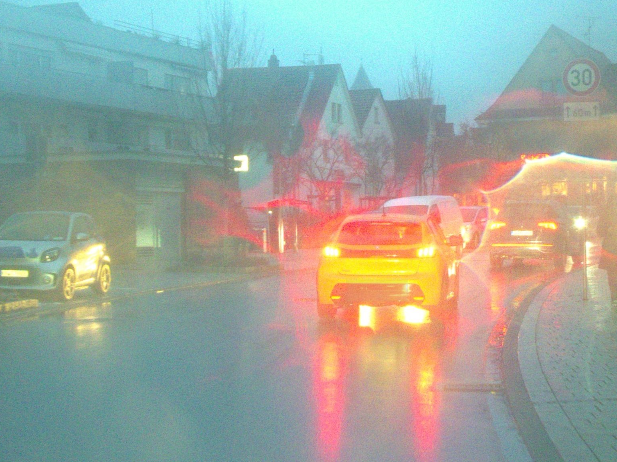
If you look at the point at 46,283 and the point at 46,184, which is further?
the point at 46,184

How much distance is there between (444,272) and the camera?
17479 mm

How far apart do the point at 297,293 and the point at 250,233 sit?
834 inches

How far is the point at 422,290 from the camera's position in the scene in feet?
57.1

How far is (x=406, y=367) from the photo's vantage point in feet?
57.0

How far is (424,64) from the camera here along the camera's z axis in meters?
47.0

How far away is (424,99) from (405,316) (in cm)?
3006

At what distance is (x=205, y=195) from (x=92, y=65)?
81.4 ft

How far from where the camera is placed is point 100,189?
36.8 m

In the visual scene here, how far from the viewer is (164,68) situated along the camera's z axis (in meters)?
68.8

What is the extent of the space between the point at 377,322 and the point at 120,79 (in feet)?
161

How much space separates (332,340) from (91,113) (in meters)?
46.7

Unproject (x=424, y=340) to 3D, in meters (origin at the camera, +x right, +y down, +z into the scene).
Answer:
(1.46, 1.37, 17.33)

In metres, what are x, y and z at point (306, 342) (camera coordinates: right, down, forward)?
(-0.03, 1.41, 17.43)

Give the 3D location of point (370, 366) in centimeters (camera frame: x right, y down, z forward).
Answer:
(78, 171, 1742)

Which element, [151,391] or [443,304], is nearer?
[151,391]

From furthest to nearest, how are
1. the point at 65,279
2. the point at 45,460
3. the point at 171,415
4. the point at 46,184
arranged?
the point at 46,184 → the point at 65,279 → the point at 171,415 → the point at 45,460

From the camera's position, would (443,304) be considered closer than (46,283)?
Yes

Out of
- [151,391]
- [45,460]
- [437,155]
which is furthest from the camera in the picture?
[437,155]

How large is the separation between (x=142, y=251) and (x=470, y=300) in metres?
20.2

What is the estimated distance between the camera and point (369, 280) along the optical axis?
1742cm

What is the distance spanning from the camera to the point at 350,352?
57.4 ft

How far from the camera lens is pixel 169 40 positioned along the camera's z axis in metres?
68.9
